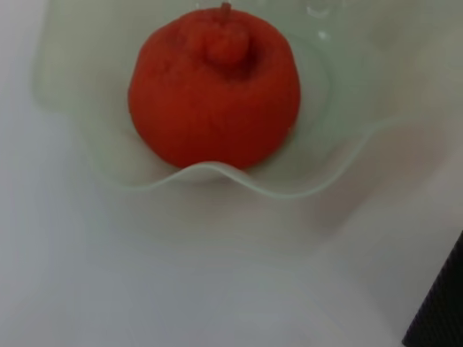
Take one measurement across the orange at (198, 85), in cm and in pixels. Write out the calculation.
Actual span ≈ 8.1 cm
Endpoints: (131, 83), (299, 88)
Apparent span = √((299 − 131)² + (88 − 83)²) = 168 px
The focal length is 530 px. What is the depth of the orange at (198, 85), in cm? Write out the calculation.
Distance from the camera = focal length × actual span ÷ apparent span = 530 × 8.1 ÷ 168 = 25.6 cm
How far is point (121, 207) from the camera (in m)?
0.279
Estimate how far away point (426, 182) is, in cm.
26.0
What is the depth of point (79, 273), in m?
0.262
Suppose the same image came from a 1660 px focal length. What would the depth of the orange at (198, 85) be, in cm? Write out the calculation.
Distance from the camera = focal length × actual span ÷ apparent span = 1660 × 8.1 ÷ 168 = 80.0 cm
